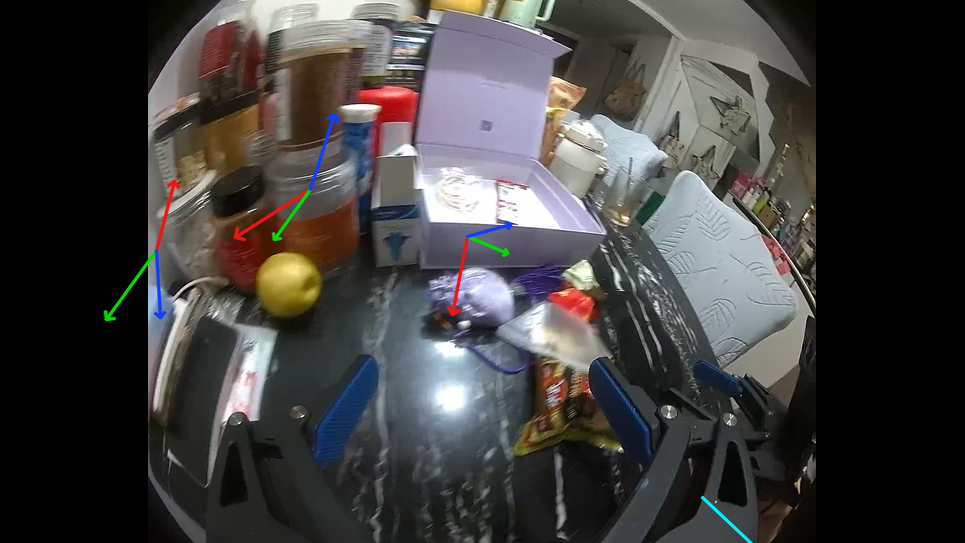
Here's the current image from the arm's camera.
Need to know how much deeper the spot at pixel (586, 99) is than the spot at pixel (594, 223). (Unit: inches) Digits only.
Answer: 85.1
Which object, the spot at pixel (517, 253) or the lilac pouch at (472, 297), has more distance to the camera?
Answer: spot at pixel (517, 253)
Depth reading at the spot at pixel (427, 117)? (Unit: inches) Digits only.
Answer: 13.2
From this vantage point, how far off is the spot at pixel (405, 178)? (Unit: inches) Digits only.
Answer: 7.3
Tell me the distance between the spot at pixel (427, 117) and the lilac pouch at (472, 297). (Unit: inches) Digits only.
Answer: 12.1
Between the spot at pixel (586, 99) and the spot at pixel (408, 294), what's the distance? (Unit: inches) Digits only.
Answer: 140.6
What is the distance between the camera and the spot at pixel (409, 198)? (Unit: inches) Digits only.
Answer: 7.9
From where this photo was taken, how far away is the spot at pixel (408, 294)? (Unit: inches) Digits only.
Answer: 9.2
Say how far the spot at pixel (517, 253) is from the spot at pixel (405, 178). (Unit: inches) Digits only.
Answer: 5.7
